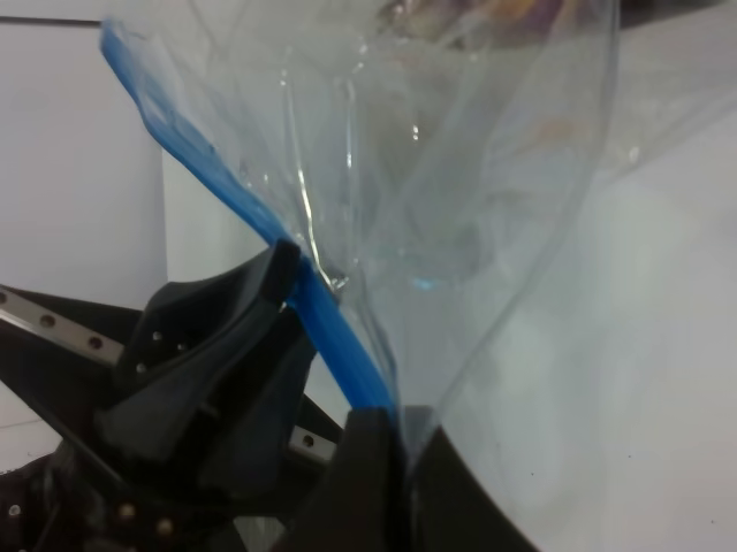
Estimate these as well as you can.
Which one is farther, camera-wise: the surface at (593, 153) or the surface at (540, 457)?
surface at (540, 457)
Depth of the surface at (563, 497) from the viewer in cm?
26.3
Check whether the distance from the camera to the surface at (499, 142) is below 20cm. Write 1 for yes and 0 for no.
0
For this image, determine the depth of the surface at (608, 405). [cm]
24.0
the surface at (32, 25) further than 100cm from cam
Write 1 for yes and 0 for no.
0
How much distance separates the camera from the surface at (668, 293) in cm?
21.5
